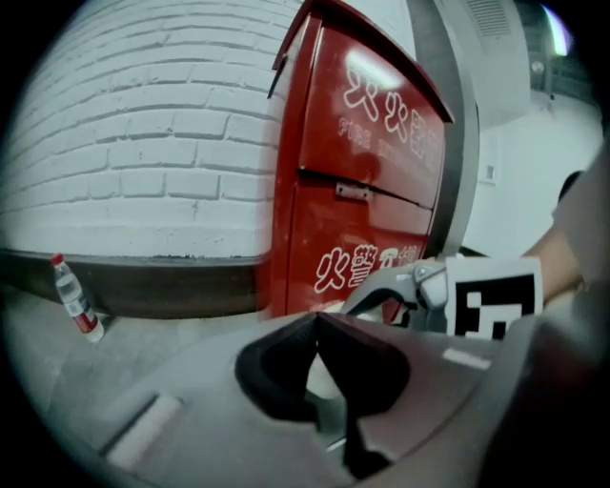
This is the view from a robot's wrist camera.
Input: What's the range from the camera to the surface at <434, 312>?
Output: approximately 9.0 centimeters
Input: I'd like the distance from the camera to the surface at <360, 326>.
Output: approximately 7.9 centimeters
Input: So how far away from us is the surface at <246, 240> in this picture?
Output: approximately 32.5 centimeters
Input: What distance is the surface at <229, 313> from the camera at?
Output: approximately 32.4 centimeters
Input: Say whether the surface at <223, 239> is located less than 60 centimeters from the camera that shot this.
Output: yes
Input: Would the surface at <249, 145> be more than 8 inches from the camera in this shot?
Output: yes
